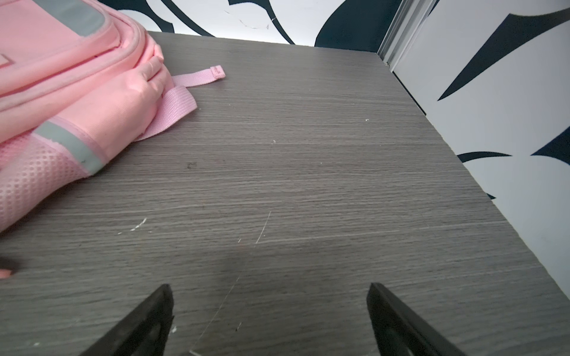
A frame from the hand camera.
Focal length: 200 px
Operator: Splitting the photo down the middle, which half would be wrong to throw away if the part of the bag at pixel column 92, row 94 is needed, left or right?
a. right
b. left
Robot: b.
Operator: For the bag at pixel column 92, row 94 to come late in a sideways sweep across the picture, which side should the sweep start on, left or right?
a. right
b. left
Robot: a.
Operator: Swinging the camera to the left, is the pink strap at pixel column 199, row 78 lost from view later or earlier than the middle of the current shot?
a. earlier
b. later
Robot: b.
